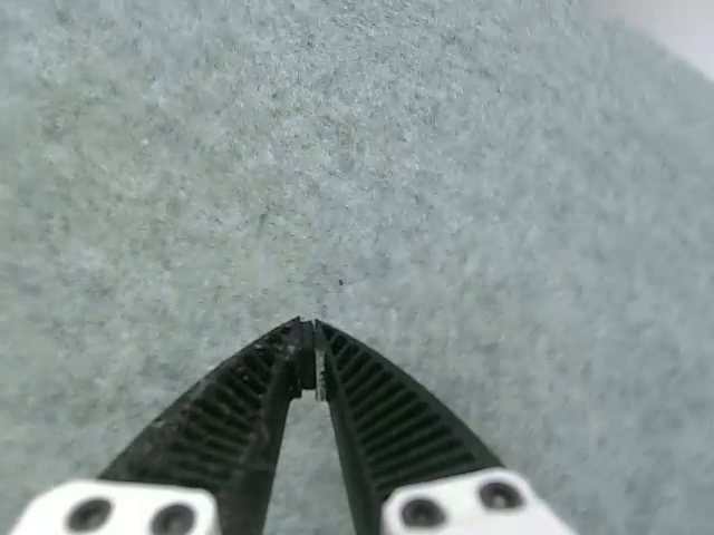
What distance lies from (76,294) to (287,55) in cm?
15.0

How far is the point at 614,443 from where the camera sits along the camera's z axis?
8.51 inches

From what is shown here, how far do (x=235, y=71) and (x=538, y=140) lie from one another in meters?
0.162

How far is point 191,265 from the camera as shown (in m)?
0.198

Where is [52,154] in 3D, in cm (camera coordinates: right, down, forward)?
(-11.7, -4.2, 20.0)

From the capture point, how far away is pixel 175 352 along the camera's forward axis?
0.601 ft

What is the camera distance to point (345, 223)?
0.737 ft

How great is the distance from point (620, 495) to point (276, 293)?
163 mm

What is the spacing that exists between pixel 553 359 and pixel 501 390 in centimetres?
3.2

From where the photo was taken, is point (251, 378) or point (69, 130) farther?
point (69, 130)

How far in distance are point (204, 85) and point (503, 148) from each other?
0.500ft

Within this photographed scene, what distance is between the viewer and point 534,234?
250 mm

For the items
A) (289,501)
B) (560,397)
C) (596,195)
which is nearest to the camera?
(289,501)

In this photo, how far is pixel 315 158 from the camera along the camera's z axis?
0.764 ft

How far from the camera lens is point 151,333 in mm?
183

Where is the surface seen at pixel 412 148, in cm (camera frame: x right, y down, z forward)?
(3.1, -5.5, 25.0)

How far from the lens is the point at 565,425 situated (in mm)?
214

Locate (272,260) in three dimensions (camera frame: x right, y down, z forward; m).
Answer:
(-0.032, 0.000, 0.208)

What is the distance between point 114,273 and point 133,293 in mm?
10

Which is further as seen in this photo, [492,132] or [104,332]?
[492,132]

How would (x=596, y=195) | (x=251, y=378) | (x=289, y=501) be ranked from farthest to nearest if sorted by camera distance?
1. (x=596, y=195)
2. (x=289, y=501)
3. (x=251, y=378)

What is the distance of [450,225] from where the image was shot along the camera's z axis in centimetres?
24.0

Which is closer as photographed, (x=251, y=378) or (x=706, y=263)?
(x=251, y=378)
